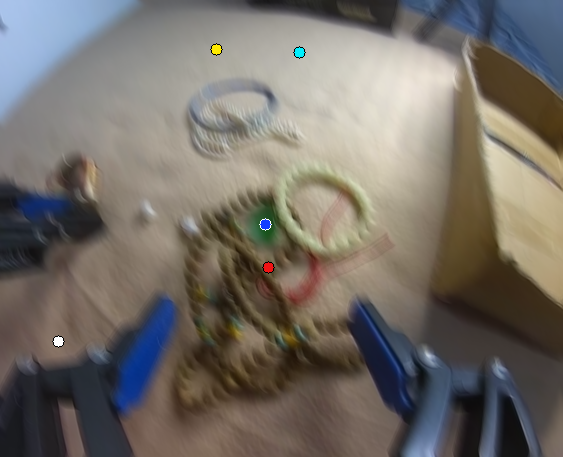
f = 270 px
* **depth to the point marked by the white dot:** 129 mm
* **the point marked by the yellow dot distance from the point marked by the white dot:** 325 mm
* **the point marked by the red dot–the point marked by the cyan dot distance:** 238 mm
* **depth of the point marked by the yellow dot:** 259 mm
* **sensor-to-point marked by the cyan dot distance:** 249 mm
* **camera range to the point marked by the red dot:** 140 mm
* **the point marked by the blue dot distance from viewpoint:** 160 mm
